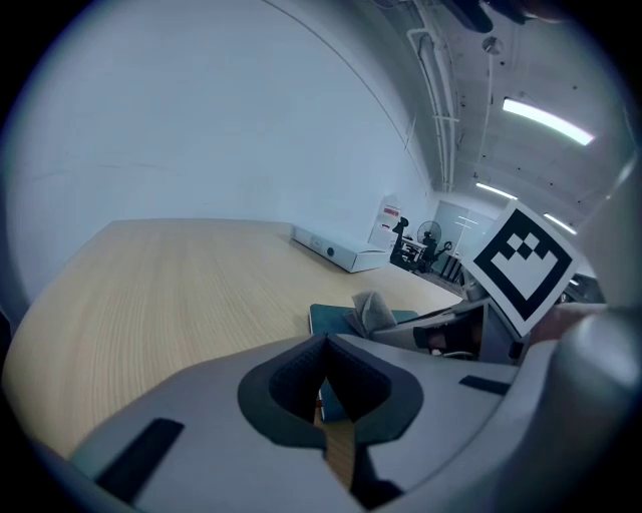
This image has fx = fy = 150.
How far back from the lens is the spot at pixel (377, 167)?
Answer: Roughly 150.3 cm.
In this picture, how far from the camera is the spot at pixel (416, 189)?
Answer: About 265.4 cm from the camera.
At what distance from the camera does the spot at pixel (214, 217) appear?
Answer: It's about 66.5 cm away.
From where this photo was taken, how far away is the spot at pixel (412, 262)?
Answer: Roughly 249.9 cm.
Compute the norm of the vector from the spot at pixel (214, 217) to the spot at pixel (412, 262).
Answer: roughly 283.8 cm
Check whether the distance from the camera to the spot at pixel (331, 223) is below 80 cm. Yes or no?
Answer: no
